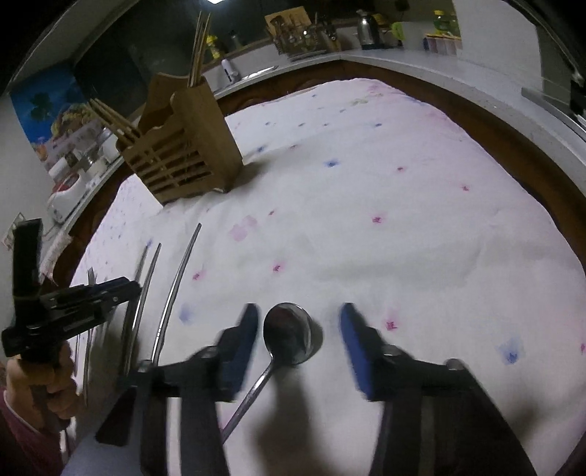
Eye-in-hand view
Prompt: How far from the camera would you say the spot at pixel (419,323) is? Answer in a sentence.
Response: Looking through the camera, the spot at pixel (419,323) is about 10.6 cm away.

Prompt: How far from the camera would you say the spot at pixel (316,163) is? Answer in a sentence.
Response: Looking through the camera, the spot at pixel (316,163) is about 23.3 cm away.

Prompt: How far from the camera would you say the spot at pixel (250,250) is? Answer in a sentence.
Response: Looking through the camera, the spot at pixel (250,250) is about 18.3 cm away.

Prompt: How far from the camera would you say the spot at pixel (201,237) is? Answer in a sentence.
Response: Looking through the camera, the spot at pixel (201,237) is about 21.9 cm away.

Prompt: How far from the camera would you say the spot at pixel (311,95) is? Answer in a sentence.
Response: Looking through the camera, the spot at pixel (311,95) is about 41.7 cm away.

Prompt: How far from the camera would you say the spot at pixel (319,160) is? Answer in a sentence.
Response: Looking through the camera, the spot at pixel (319,160) is about 23.5 cm away.

